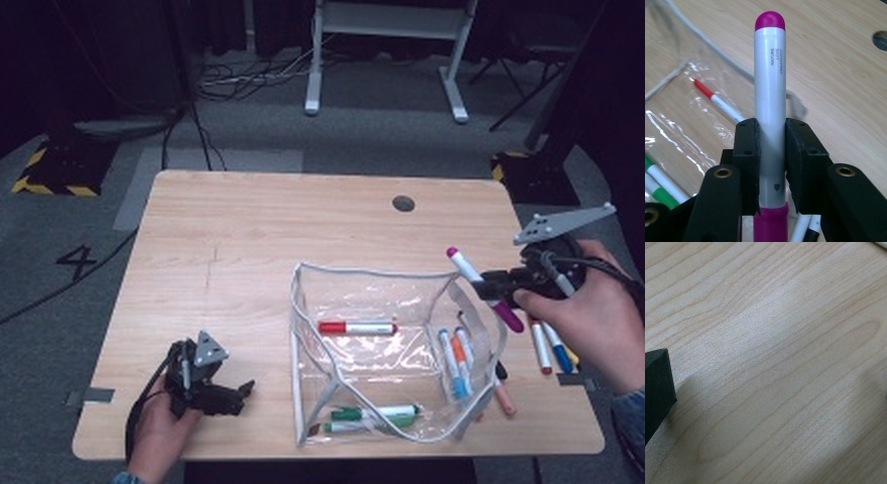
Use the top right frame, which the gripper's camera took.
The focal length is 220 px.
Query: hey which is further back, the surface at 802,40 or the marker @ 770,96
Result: The farther one is the surface at 802,40.
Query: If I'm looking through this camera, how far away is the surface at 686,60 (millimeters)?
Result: 388mm, roughly.
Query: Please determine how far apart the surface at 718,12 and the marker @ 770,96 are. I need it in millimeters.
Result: approx 400mm
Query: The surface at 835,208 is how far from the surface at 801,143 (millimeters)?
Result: The distance is about 25mm.
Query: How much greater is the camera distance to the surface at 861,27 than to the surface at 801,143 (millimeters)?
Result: Estimated 359mm.
